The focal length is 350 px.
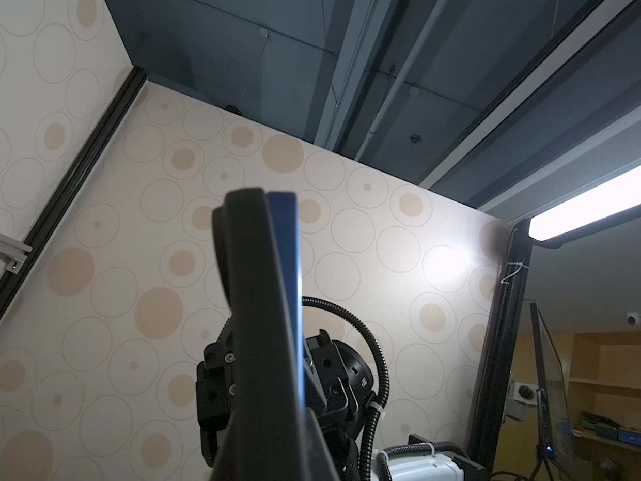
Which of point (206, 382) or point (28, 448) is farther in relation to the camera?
point (28, 448)

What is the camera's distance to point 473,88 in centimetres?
293.7

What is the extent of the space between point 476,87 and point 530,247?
8.128ft

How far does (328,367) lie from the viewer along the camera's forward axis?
0.254m

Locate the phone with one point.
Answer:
(287, 268)

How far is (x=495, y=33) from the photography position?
251.3 cm

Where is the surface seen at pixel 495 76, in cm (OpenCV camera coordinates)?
(127.6, -115.1, 279.7)

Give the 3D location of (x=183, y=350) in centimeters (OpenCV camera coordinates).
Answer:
(-29.4, 21.8, 70.6)

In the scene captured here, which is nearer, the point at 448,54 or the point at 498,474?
the point at 498,474

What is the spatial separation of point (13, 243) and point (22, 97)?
271 mm

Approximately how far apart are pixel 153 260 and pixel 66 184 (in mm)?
269

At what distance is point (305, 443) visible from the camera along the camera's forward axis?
5.3cm

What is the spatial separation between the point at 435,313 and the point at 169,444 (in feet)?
2.014

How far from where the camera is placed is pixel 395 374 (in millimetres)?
774

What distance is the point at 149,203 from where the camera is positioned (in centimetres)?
77.3

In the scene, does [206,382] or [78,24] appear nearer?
[206,382]

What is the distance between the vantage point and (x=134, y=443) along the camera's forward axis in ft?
2.121

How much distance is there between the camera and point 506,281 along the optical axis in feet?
2.774
